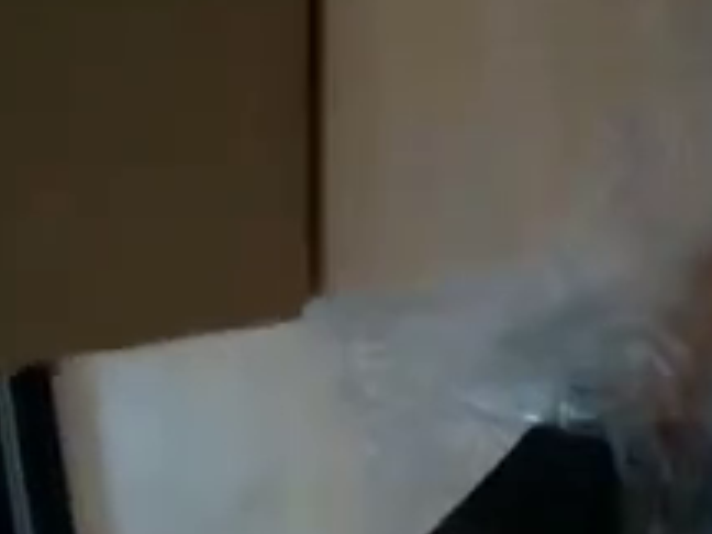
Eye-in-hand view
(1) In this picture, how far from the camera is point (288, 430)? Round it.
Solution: About 14 inches
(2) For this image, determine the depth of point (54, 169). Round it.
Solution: About 11 inches
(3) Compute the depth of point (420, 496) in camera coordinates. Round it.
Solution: About 12 inches
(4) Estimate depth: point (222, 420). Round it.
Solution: About 15 inches
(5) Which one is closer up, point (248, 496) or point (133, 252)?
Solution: Point (133, 252)
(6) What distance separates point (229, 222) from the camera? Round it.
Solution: About 12 inches
